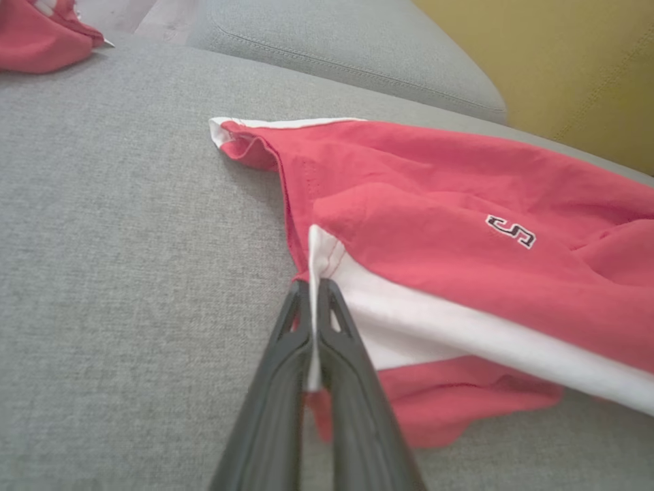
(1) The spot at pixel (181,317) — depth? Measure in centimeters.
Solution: Approximately 12.1 centimeters.
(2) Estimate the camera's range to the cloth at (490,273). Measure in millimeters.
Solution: 130 millimeters, roughly.
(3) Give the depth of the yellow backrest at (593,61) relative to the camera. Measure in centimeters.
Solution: Somewhere near 53.5 centimeters.
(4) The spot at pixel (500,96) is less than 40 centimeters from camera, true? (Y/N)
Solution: N
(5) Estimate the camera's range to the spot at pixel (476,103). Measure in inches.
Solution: 22.7 inches or so.
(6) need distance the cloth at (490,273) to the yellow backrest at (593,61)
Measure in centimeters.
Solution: It's about 62.0 centimeters.
